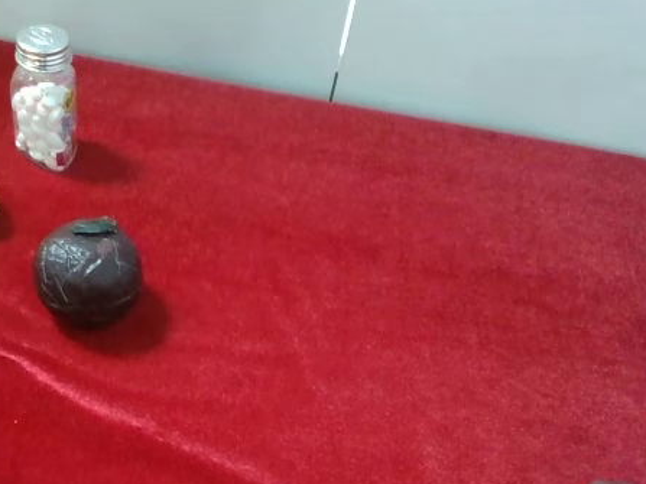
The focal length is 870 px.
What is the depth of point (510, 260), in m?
0.550
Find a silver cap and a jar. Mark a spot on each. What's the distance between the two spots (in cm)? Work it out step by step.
Silver cap: at (42, 45), depth ≈ 52.1 cm
Jar: at (45, 77), depth ≈ 52.9 cm
Offset across the image ≈ 1.6 cm
Depth offset = 52.9 − 52.1 = 0.8 cm
Total distance = √(offset across the image² + depth offset²) = √(1.6² + 0.8²) = 1.8 cm
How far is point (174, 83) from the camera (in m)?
0.649
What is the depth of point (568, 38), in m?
0.616
